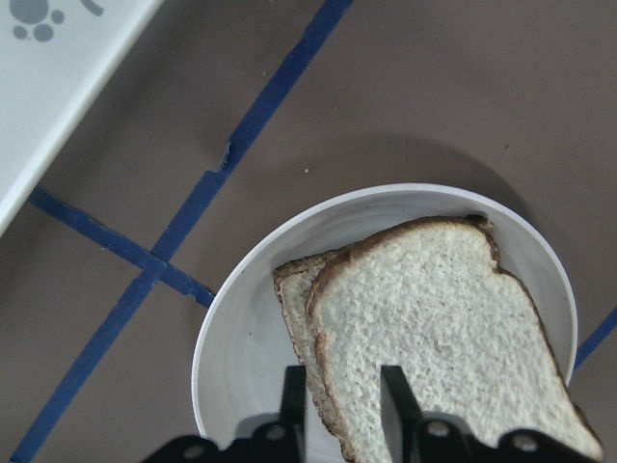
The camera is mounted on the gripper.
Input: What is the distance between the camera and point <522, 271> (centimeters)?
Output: Approx. 24.6 centimeters
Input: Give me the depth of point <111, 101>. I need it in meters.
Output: Approx. 0.193 meters
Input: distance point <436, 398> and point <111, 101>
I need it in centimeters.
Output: Approx. 19.5 centimeters
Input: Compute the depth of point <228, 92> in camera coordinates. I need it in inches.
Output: Approx. 7.8 inches
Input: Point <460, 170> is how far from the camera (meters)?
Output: Approx. 0.225 meters
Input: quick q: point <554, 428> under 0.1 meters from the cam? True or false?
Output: False
